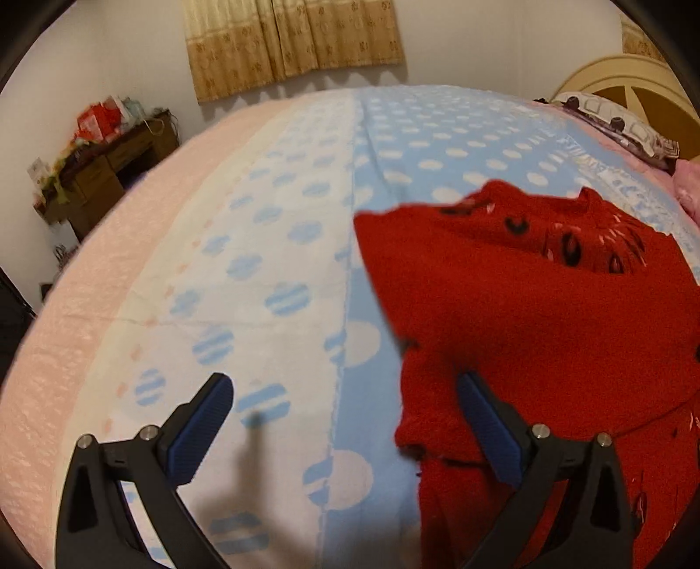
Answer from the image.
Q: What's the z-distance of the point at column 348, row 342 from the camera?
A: 5.7in
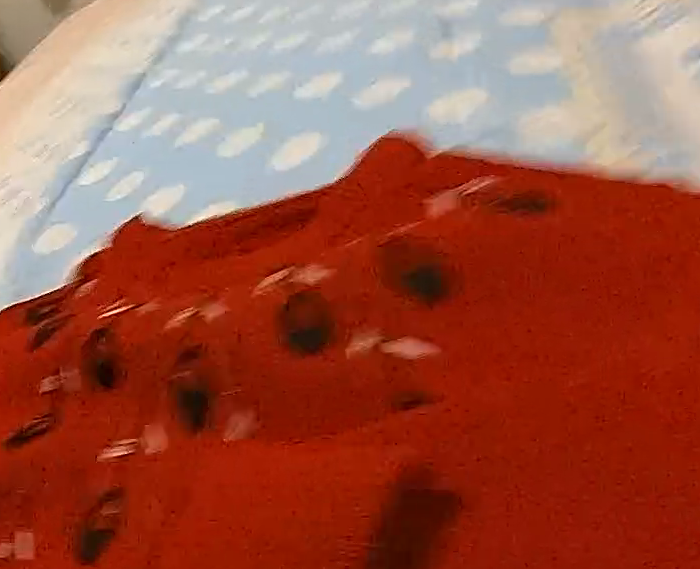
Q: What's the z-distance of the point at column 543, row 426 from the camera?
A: 6.2in
